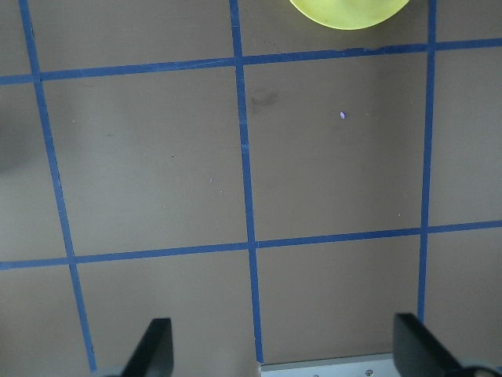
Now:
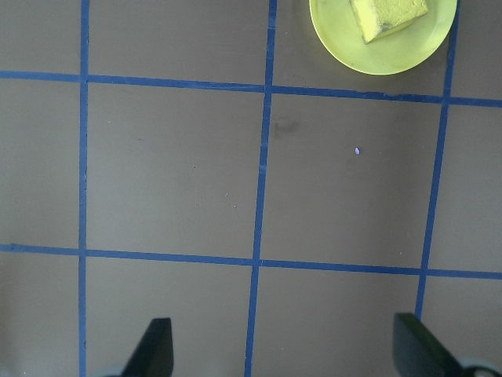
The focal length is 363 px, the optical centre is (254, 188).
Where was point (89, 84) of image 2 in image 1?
[43, 83]
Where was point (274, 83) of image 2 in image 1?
[244, 54]
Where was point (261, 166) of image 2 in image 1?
[243, 146]
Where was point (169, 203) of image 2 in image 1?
[152, 198]
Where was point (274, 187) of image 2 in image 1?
[260, 165]
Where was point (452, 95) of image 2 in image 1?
[437, 40]
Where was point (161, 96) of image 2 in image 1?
[124, 86]
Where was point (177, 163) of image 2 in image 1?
[154, 155]
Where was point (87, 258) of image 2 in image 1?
[78, 265]
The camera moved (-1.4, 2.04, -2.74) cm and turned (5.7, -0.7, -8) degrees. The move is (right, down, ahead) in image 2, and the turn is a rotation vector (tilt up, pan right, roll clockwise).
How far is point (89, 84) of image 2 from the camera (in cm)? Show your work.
Match in image 1: (43, 83)
Lens distortion: small
With the camera's turn undone = (43, 83) rotated by (-5.7, 0.7, 8) degrees = (68, 95)
Shift in x = 68 - 89 = -21 px
Pixels from centre = 68 - 254 = -186 px
Depth = (focal length × move right - pixels from centre × move ahead) / shift = (363 × (-1.4) - (-186) × (-2.74)) / (-21) = (-508.2 - 509.64) / (-21) = -1017.84 / (-21) = 48.5 cm
